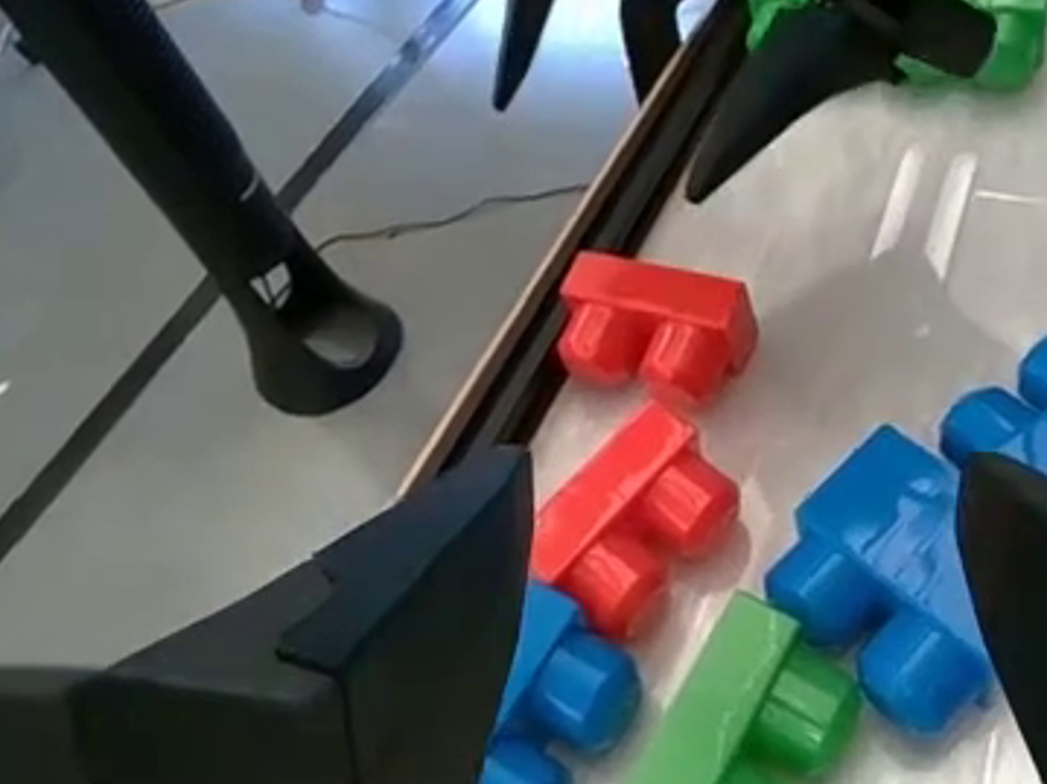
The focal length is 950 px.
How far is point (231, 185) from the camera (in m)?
1.291
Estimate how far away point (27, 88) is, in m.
2.483
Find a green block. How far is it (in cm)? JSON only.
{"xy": [762, 712], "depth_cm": 22.7}
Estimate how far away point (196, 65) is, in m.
2.318
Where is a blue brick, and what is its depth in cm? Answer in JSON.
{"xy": [570, 698], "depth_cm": 23.8}
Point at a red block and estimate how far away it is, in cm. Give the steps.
Location: (660, 324)
Edges: (571, 314), (750, 352)
Size in pixels = sqrt((750 - 571)^2 + (352 - 314)^2) = 183 px
True size ≈ 6.2 cm
Depth = focal length * true size / size in pixels = 950 * 6.2 / 183 = 32.2 cm
